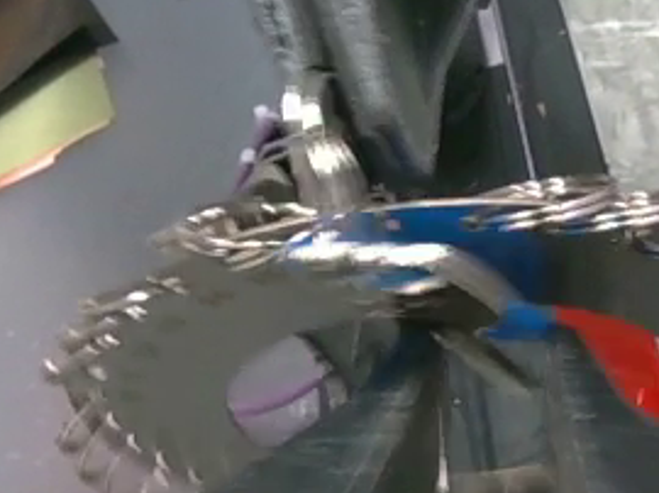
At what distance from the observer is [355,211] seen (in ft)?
0.420

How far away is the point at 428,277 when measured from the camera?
126 millimetres

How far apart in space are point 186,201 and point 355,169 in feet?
1.493

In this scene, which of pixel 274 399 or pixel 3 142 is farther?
pixel 3 142

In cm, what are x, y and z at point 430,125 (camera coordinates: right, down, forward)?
(1.5, -1.7, 13.7)

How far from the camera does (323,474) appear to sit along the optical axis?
0.296 ft

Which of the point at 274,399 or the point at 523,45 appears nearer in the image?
the point at 274,399

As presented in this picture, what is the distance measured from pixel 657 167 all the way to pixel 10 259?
38.1 centimetres

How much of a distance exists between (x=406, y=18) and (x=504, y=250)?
41 millimetres

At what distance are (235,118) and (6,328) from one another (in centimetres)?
17.3

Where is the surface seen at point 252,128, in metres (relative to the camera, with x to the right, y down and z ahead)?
(-0.043, -0.070, 0.584)

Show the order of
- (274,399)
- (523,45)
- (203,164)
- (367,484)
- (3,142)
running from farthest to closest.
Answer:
1. (3,142)
2. (203,164)
3. (523,45)
4. (274,399)
5. (367,484)

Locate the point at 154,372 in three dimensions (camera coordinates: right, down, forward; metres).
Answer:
(-0.026, 0.019, 0.156)

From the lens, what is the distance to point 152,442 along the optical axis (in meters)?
0.169

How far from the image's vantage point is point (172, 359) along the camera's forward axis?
15.2cm

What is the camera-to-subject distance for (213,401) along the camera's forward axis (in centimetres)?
15.8

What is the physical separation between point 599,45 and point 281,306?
425 mm

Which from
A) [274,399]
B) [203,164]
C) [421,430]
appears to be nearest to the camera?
[421,430]

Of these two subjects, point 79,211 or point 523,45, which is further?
point 79,211

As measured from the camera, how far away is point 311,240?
5.05 inches

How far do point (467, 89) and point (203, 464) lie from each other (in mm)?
381

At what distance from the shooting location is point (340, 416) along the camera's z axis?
0.350ft

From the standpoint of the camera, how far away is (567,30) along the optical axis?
20.94 inches
